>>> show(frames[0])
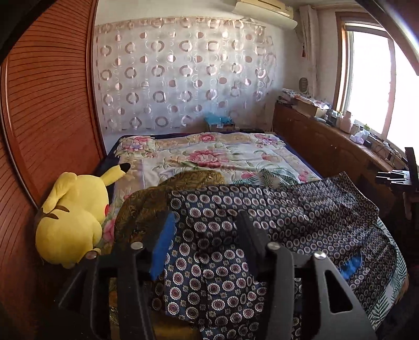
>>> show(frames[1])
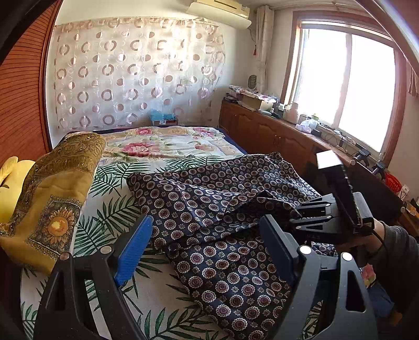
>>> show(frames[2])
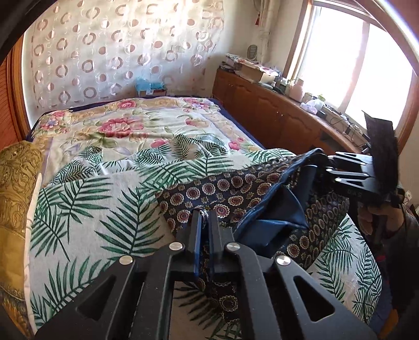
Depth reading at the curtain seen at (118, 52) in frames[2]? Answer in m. 1.105 m or so.
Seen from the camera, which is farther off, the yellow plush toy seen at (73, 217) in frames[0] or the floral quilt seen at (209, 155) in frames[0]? The floral quilt is further away.
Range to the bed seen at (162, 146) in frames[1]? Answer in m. The bed seen at (162, 146) in frames[1] sits about 1.082 m away.
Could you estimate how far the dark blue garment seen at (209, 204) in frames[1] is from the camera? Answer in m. Maybe 0.243 m.
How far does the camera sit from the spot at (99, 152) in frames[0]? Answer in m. The spot at (99, 152) in frames[0] sits about 0.935 m away.
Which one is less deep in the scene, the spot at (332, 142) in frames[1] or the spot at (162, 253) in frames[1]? The spot at (162, 253) in frames[1], it seems.
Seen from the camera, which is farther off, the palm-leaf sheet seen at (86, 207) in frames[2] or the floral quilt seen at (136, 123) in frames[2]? I'd go with the floral quilt.
